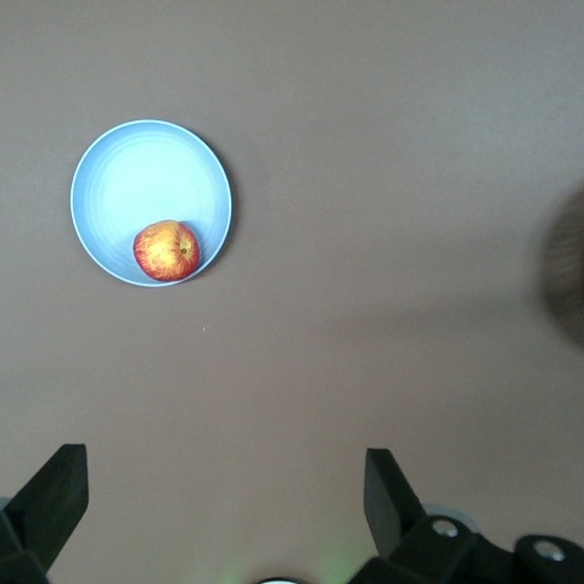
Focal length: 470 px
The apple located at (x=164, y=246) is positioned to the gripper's left.
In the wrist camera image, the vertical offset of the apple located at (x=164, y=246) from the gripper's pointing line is 8.7 cm up.
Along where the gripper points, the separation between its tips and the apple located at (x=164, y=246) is 38.2 cm.
